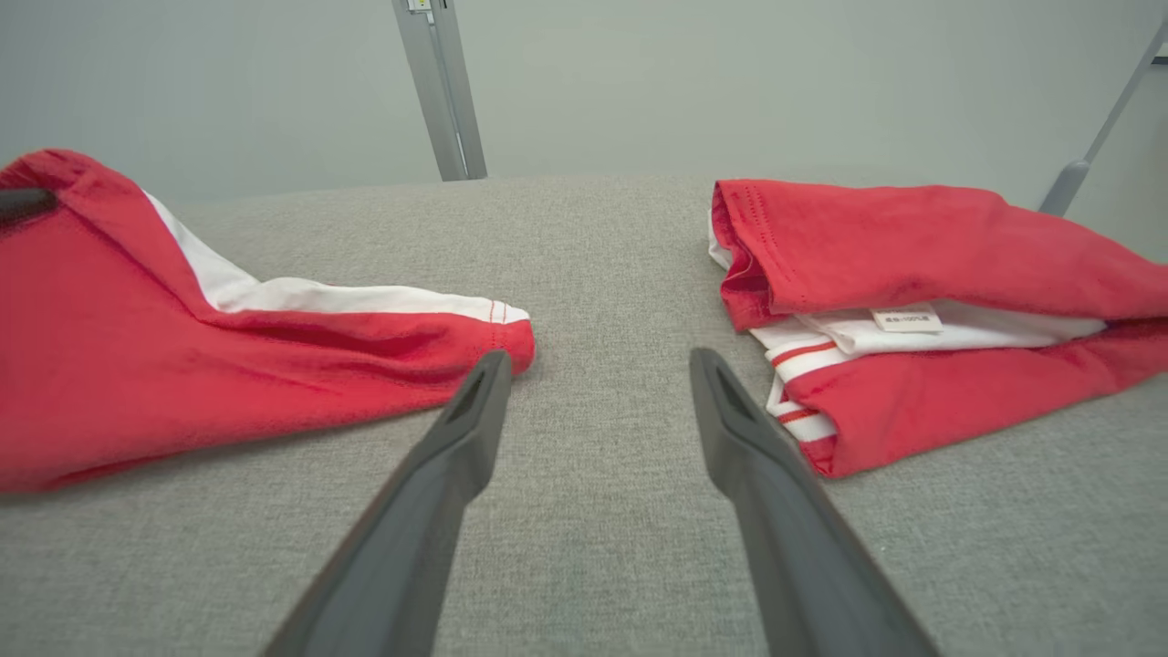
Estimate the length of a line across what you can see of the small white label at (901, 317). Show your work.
Physical span ≈ 2.8 cm
Opposite edges: (873, 317), (938, 317)
Span in the image = 938 − 873 = 65 px
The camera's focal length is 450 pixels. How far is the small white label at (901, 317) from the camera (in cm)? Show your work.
Depth = focal length × physical span / span in the image = 450 × 2.8 / 65 = 19.4 cm
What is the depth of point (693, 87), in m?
0.636
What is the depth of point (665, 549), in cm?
15.1
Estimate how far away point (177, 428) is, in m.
0.170
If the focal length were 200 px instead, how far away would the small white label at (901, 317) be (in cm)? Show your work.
Depth = focal length × physical span / span in the image = 200 × 2.8 / 65 = 8.6 cm
